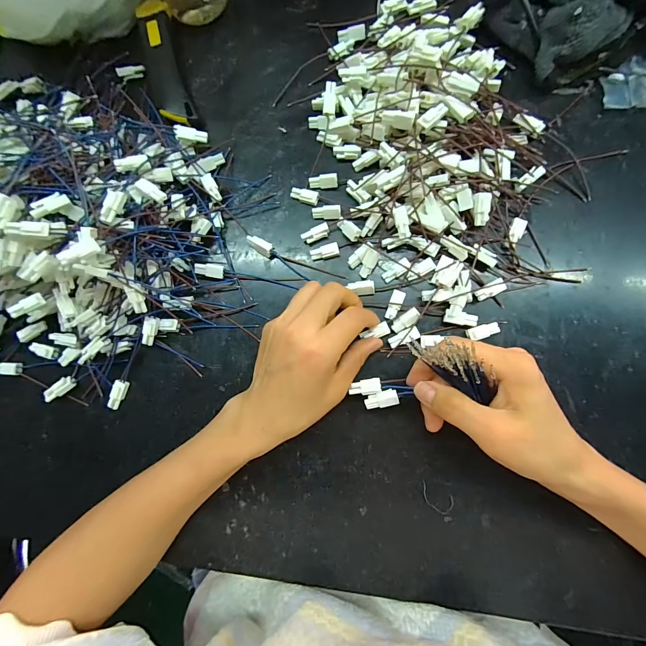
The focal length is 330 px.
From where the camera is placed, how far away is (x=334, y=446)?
0.890ft

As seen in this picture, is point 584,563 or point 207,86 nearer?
point 584,563

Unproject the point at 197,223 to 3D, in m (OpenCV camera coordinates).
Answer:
(-0.110, -0.087, 0.286)

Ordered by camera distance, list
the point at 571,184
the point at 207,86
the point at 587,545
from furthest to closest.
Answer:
the point at 207,86 → the point at 571,184 → the point at 587,545

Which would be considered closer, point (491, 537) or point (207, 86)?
point (491, 537)

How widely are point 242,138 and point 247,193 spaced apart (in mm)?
56

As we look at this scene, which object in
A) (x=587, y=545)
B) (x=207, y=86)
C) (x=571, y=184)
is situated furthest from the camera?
(x=207, y=86)

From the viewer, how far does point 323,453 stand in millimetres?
272

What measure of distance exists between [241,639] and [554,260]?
0.385 m

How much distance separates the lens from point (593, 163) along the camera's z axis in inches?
10.92

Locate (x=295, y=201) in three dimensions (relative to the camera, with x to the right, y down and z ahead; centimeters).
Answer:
(-2.6, -11.1, 29.8)

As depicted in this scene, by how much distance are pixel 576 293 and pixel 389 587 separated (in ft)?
0.909

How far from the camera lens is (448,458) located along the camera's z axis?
26.1cm

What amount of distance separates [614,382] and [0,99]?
24.95 inches

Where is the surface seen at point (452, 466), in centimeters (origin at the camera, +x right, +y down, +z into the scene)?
(10.2, 11.3, 26.1)

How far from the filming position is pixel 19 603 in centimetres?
21.4

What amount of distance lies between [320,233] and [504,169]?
0.521ft

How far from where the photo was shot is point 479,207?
261mm

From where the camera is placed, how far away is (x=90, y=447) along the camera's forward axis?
0.965ft

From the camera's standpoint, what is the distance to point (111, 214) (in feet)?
0.784

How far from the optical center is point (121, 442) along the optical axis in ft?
0.953

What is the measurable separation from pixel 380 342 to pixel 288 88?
0.850 feet
